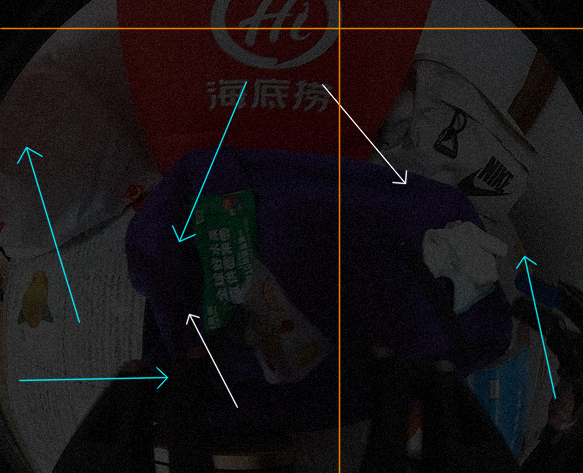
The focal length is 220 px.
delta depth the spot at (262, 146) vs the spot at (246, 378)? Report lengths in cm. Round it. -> about 6 cm
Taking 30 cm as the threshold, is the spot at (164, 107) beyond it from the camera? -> no
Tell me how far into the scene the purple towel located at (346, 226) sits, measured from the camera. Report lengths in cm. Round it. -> about 20 cm
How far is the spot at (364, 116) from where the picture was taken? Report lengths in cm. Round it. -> about 16 cm
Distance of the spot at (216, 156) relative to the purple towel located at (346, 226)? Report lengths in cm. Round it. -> about 13 cm
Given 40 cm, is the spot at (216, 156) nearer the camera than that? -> yes
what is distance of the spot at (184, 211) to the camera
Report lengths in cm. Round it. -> about 16 cm
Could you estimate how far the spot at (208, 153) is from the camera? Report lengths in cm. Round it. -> about 17 cm
